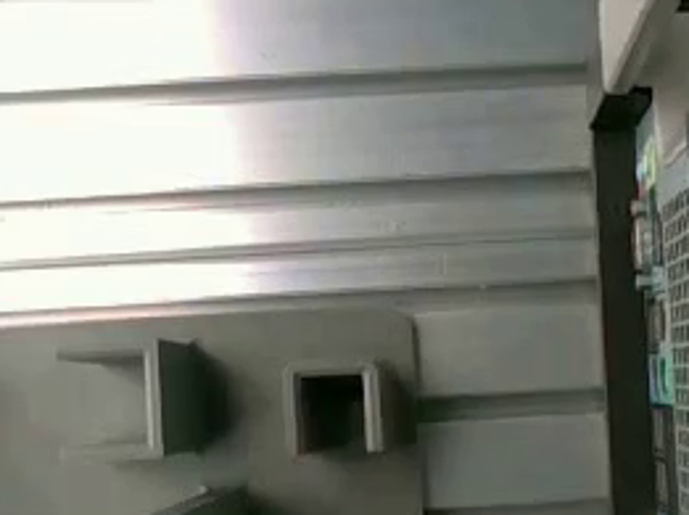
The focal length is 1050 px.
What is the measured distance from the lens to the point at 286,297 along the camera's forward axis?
38.4 cm

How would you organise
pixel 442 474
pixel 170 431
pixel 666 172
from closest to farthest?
pixel 666 172 < pixel 170 431 < pixel 442 474

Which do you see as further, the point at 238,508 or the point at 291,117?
the point at 291,117

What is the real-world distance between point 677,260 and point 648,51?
60 millimetres

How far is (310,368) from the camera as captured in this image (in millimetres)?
336

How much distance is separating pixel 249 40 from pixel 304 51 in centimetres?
2.1

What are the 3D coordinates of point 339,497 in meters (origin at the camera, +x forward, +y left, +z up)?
(0.369, 0.002, -0.085)

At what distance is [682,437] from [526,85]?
146 millimetres

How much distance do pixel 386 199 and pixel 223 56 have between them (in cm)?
7.9

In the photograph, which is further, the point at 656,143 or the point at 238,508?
the point at 238,508

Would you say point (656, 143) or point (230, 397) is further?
point (230, 397)

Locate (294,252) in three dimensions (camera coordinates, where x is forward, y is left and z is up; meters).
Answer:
(0.386, 0.017, 0.001)

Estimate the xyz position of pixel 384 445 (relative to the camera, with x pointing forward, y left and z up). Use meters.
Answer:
(0.331, -0.013, -0.060)

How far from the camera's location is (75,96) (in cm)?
40.2

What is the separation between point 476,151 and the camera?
383 millimetres

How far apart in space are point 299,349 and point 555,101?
0.129 metres

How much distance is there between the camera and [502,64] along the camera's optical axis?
0.385 meters

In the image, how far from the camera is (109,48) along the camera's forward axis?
1.321ft

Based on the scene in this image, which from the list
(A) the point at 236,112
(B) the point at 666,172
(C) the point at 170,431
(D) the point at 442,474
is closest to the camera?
(B) the point at 666,172

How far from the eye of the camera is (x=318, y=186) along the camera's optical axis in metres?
0.388

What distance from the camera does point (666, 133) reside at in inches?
12.28

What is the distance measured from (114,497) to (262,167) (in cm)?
12.9

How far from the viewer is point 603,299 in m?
0.354
